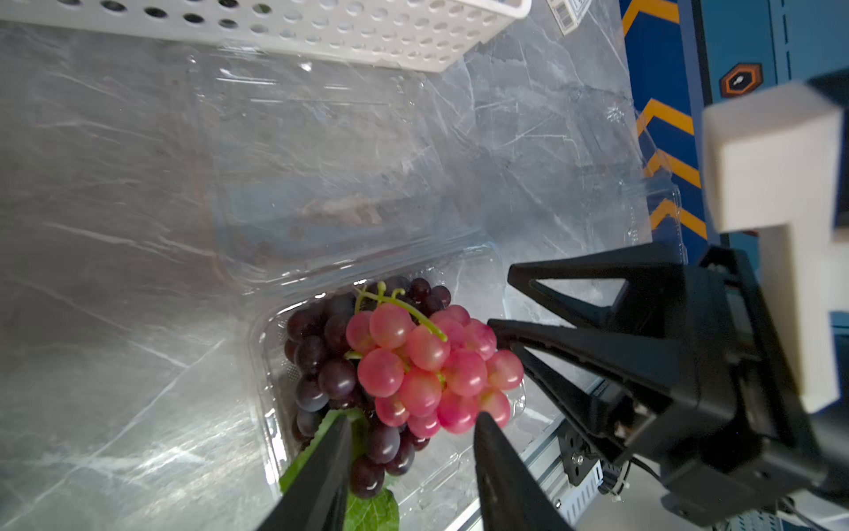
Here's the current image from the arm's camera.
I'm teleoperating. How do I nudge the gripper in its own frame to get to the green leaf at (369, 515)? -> 2.4 centimetres left, then 9.4 centimetres down, then 2.0 centimetres forward.
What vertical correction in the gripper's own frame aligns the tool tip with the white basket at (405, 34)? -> 12.4 centimetres up.
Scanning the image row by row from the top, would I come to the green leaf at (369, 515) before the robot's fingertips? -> No.
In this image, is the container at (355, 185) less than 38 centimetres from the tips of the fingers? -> Yes.
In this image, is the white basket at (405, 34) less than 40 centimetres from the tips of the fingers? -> Yes.
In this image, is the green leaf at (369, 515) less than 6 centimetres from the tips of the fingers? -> No.
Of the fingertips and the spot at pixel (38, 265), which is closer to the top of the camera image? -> The spot at pixel (38, 265).
